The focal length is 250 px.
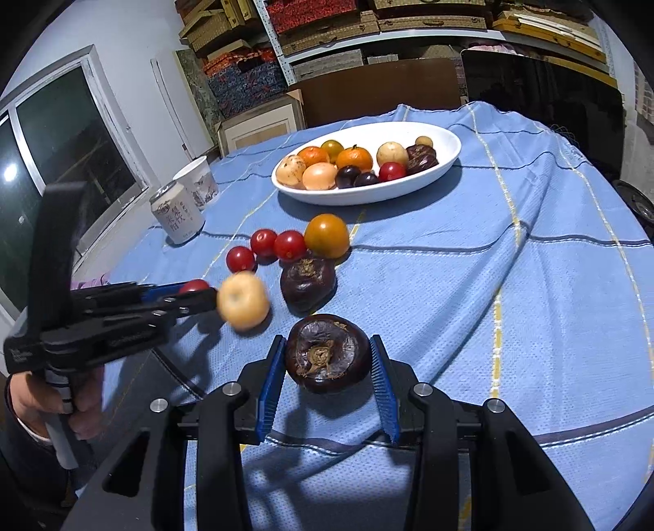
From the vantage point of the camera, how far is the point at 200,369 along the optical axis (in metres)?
0.179

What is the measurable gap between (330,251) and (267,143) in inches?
23.70

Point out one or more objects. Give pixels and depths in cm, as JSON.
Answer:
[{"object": "dark mangosteen", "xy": [326, 352], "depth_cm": 10.7}]

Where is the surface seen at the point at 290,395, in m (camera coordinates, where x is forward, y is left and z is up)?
(0.147, 0.024, -0.075)

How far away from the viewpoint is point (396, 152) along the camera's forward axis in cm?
25.0

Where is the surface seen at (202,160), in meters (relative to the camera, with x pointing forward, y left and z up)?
(0.370, 0.222, 0.208)

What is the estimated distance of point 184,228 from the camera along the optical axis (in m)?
0.331

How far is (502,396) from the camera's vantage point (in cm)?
10.5

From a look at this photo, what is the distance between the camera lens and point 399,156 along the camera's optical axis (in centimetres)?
25.0

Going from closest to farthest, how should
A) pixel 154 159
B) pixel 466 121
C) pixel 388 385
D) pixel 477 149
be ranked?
pixel 388 385 < pixel 477 149 < pixel 466 121 < pixel 154 159

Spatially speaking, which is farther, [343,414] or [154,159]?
[154,159]

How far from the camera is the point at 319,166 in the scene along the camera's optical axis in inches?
11.15

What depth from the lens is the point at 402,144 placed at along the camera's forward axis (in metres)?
0.348

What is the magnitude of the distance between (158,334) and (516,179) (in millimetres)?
368

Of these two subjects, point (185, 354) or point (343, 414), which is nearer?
point (343, 414)

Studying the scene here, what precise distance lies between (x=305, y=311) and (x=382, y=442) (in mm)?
107

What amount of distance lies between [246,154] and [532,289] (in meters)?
0.706

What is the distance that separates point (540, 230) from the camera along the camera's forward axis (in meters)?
0.166
